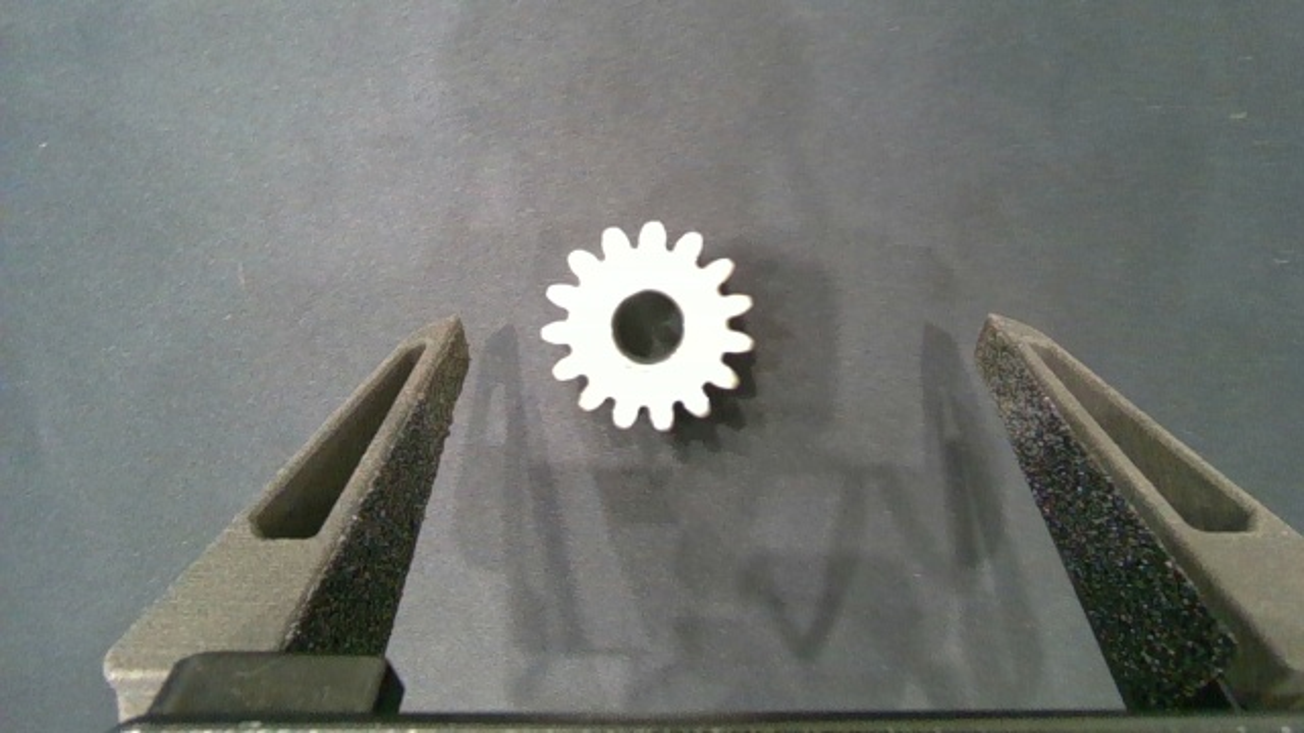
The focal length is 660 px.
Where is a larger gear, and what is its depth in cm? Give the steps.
Pixel: (632, 359)
Opposite edges: (641, 408), (658, 223)
Size in the image = √((658 - 641)² + (408 - 223)²) = 186 px
Real size ≈ 3.7 cm
Distance from the camera = focal length · real size / size in the image = 660 · 3.7 / 186 = 13.1 cm
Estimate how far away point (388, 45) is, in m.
0.154
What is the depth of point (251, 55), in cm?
15.4
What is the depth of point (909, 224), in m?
0.157
